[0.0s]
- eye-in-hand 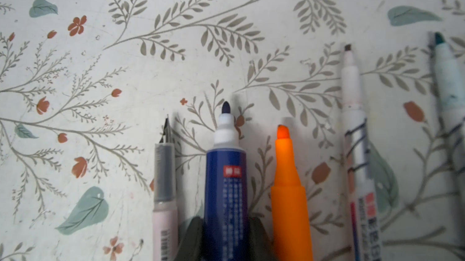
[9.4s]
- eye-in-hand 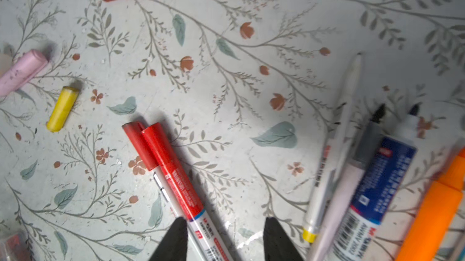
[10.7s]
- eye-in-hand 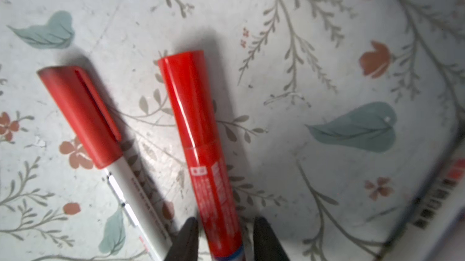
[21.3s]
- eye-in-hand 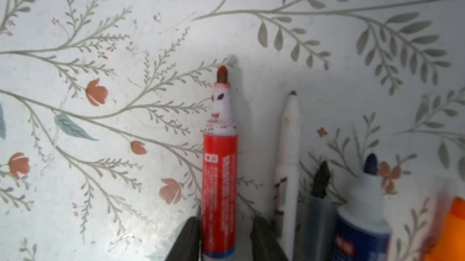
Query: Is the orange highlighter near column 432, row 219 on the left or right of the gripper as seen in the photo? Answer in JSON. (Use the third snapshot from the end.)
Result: {"estimate": "right"}
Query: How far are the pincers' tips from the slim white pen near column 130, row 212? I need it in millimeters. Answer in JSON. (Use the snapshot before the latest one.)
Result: {"estimate_mm": 41}
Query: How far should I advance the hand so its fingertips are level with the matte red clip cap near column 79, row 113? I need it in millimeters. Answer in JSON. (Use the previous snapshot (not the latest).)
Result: {"estimate_mm": 9}
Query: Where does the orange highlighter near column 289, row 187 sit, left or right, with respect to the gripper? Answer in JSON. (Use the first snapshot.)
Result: {"estimate": "right"}
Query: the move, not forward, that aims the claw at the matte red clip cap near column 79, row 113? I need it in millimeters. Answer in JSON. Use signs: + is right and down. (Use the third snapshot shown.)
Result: {"right_mm": -55, "down_mm": -51}
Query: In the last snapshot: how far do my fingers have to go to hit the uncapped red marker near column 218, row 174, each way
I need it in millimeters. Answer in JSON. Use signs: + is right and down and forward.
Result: {"right_mm": -2, "down_mm": -31, "forward_mm": 0}
